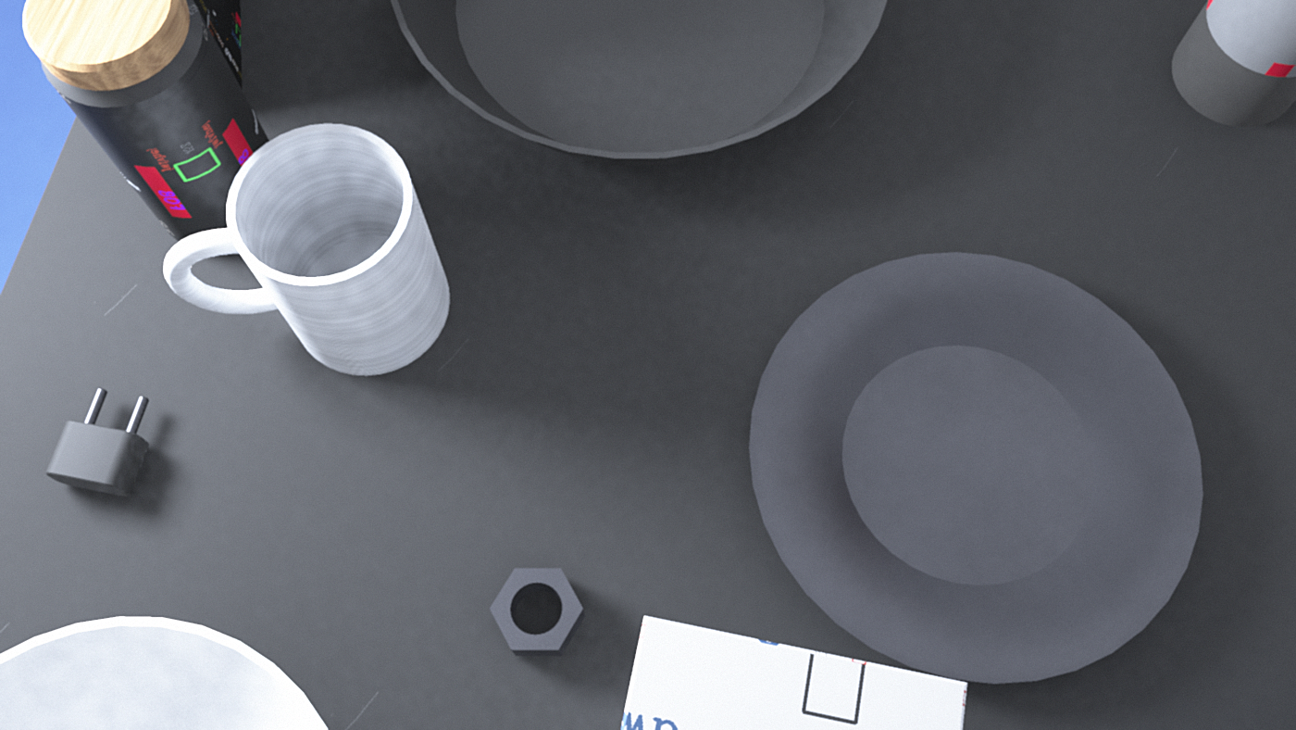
In this picture, how far from the camera is the nut @ (525, 586)?
a. 0.229 meters
b. 0.473 meters
=> b
From the camera's point of view, is the plug @ (100, 452) more than 0.2 meters away?
a. No
b. Yes
=> b
Range to the plate @ (976, 468)?
a. 0.502 meters
b. 1.047 meters
=> a
